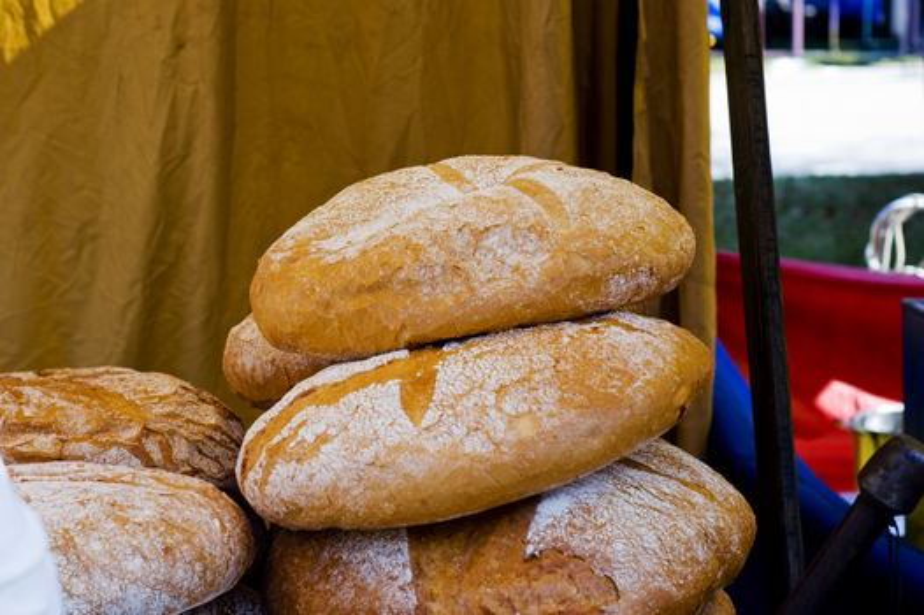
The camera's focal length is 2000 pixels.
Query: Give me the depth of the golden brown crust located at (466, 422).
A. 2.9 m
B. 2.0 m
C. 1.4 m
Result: C.
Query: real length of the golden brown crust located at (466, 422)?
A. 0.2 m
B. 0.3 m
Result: B.
